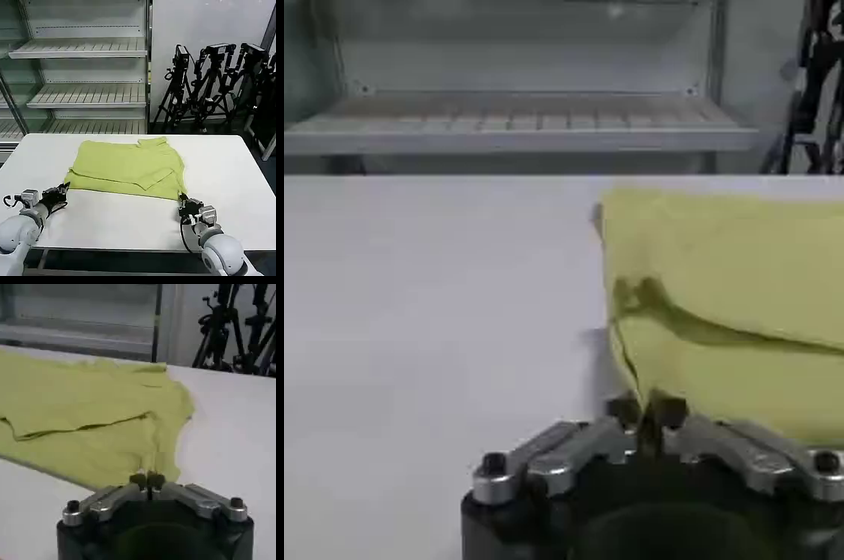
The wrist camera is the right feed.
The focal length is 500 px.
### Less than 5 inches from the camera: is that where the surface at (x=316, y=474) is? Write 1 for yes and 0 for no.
0

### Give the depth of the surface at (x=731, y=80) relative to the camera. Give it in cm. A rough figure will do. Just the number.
108

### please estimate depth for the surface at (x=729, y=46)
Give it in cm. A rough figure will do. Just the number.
110

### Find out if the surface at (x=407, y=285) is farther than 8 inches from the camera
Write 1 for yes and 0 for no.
1

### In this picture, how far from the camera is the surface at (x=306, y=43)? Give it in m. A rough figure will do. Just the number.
1.13

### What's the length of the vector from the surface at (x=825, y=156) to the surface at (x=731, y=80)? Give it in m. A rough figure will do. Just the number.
0.26

